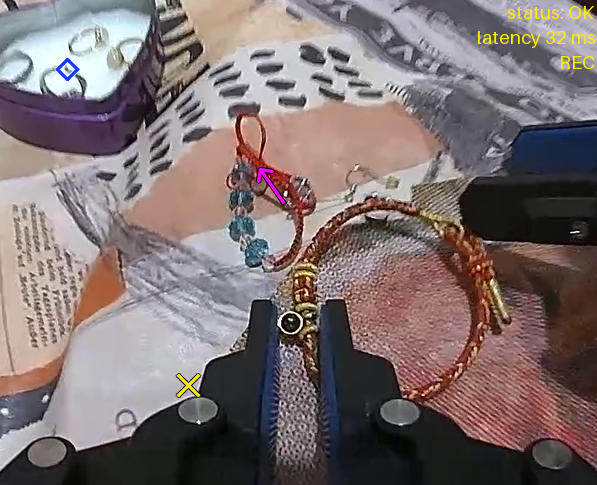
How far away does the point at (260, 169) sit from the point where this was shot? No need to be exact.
Approximately 16 centimeters.
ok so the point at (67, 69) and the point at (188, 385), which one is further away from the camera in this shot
The point at (67, 69).
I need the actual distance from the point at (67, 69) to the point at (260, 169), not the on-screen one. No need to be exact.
Approximately 12 centimeters.
